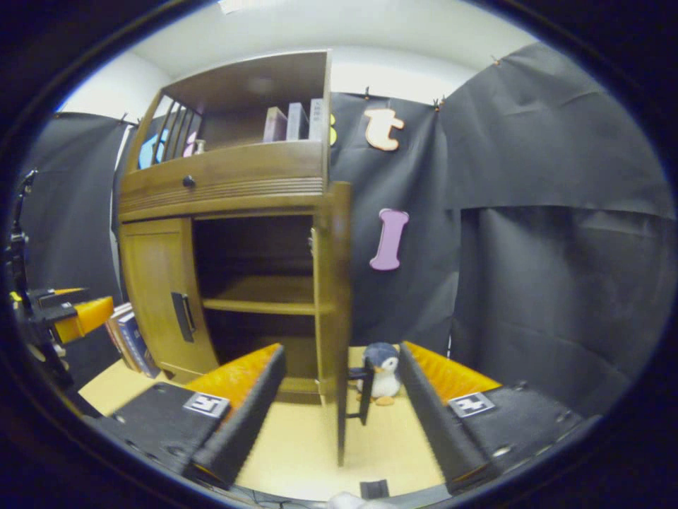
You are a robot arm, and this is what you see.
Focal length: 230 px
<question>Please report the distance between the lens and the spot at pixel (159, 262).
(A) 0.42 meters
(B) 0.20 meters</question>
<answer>(A) 0.42 meters</answer>
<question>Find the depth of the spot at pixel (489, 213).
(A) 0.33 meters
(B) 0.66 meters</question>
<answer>(B) 0.66 meters</answer>
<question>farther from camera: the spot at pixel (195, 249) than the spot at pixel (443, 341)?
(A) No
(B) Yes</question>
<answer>(A) No</answer>
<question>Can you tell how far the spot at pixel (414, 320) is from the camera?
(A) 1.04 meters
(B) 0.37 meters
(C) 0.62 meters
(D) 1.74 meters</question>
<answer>(A) 1.04 meters</answer>
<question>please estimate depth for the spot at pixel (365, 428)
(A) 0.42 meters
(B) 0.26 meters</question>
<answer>(A) 0.42 meters</answer>
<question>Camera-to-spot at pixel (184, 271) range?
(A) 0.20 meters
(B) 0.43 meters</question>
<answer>(B) 0.43 meters</answer>
